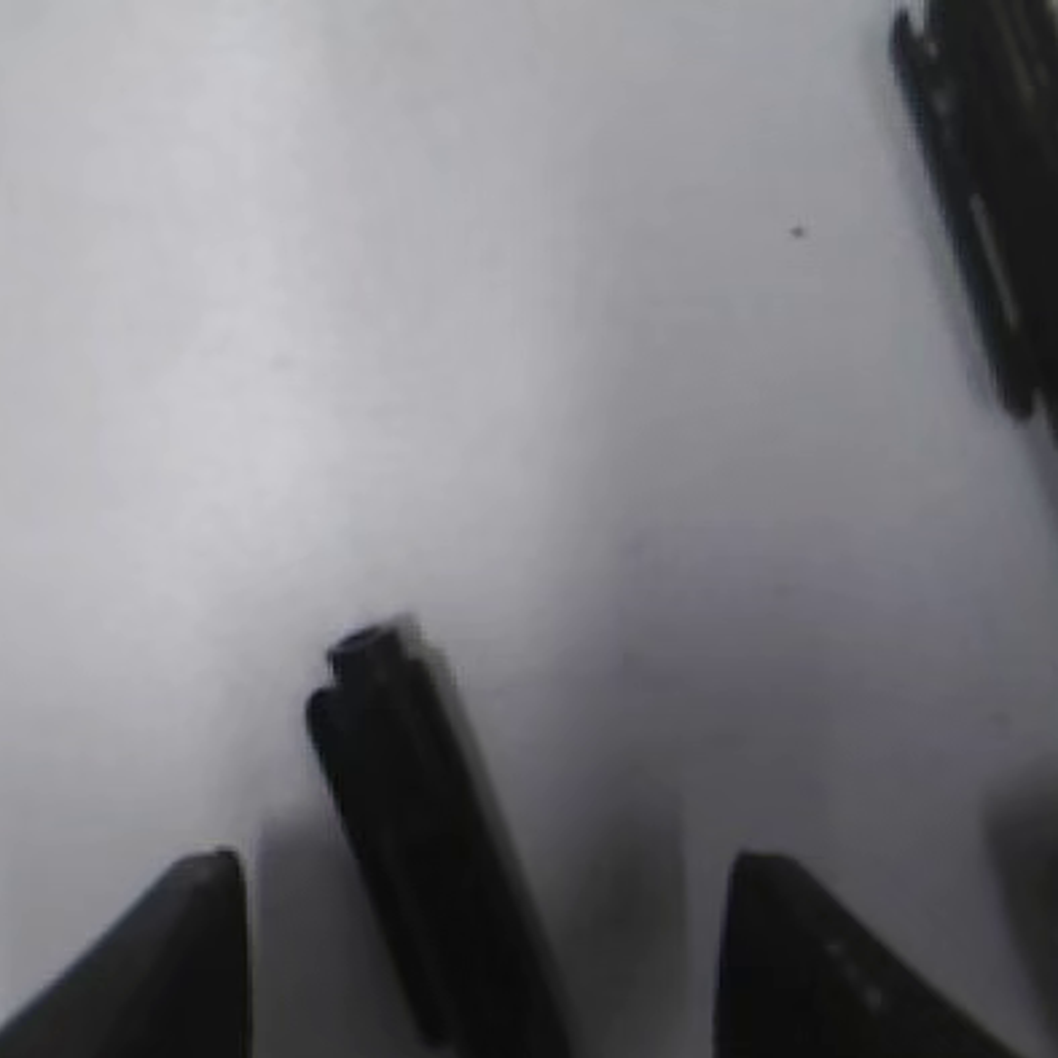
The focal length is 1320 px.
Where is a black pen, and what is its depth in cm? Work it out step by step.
Pixel: (444, 914)
Opposite edges: (405, 995), (546, 944)
Size in pixels = sqrt((546 - 405)**2 + (995 - 944)**2) = 150 px
True size ~ 1.5 cm
Distance from the camera = focal length * true size / size in pixels = 1320 * 1.5 / 150 = 13.2 cm
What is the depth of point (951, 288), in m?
0.123
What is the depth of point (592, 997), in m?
0.137
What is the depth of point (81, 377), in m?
0.128
